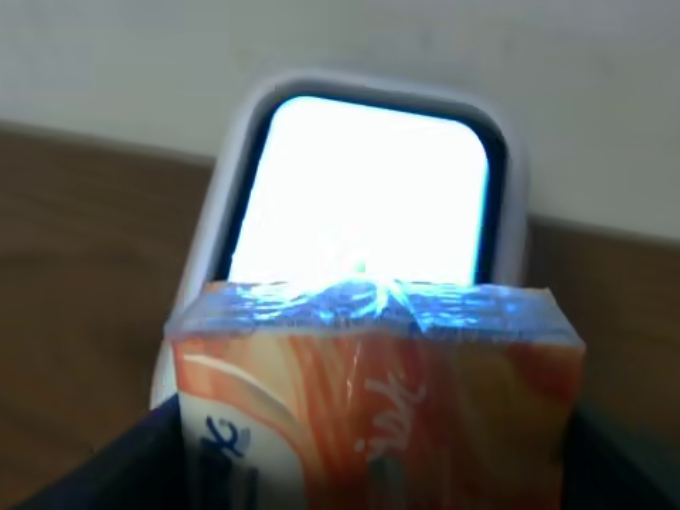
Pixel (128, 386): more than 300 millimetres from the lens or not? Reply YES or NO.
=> NO
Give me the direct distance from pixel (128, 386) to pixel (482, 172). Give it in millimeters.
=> 151 millimetres
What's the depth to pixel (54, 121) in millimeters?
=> 245 millimetres
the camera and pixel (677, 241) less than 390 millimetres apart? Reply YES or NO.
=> YES
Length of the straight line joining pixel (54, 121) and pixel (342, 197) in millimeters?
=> 199 millimetres
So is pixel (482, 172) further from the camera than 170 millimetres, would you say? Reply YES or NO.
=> NO
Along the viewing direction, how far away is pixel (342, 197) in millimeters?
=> 126 millimetres
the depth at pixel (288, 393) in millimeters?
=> 67 millimetres
